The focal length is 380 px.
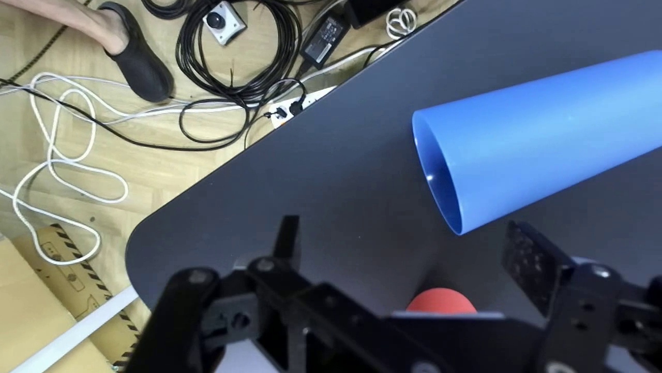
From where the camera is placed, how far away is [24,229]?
1.223 metres

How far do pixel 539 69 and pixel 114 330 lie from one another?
1337 millimetres

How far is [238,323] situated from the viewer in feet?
0.376

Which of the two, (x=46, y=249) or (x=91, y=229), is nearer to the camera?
(x=46, y=249)

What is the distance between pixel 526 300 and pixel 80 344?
44.48 inches

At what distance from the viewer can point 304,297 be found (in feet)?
0.306

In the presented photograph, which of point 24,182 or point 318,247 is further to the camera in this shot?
point 24,182

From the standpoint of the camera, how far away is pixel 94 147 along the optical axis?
1154 mm

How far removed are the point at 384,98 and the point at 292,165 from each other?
9.1 cm

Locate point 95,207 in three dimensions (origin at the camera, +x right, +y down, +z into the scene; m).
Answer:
(-0.747, 0.060, 1.195)

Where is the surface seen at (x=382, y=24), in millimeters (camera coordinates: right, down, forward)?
(127, -424, 981)

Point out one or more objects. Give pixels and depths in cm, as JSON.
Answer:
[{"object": "blue cup", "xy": [548, 129], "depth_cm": 22.2}, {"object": "orange cup", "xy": [441, 303], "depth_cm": 29.6}]

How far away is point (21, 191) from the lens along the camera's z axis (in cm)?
120.9

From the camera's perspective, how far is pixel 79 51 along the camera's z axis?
1.092 m

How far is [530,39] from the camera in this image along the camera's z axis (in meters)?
0.275

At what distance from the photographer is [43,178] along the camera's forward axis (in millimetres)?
1193

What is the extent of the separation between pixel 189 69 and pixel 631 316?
113.4 centimetres

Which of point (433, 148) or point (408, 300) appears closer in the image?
point (433, 148)
